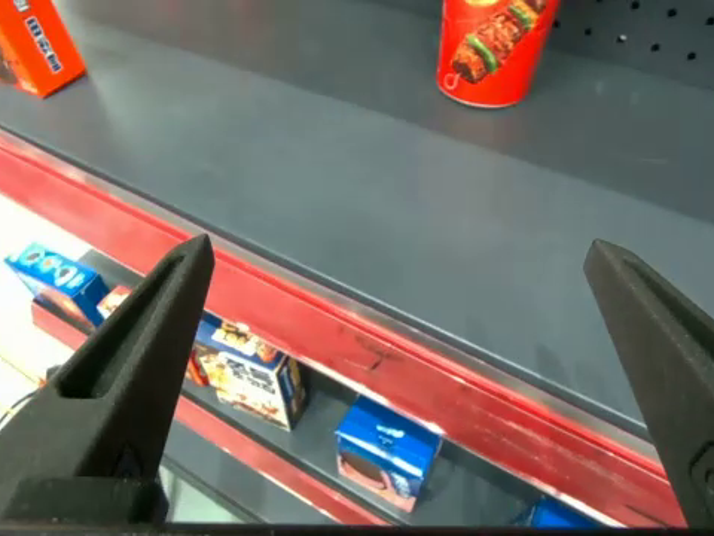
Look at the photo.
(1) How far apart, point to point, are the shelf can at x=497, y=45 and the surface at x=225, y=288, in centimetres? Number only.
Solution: 24.0
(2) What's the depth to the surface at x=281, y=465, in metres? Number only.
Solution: 0.583
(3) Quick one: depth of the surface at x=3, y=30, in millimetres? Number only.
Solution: 323
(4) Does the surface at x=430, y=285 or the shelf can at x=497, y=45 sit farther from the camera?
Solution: shelf can at x=497, y=45
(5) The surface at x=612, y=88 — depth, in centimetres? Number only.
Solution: 39.3
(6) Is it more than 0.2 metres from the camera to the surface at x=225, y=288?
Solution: Yes.
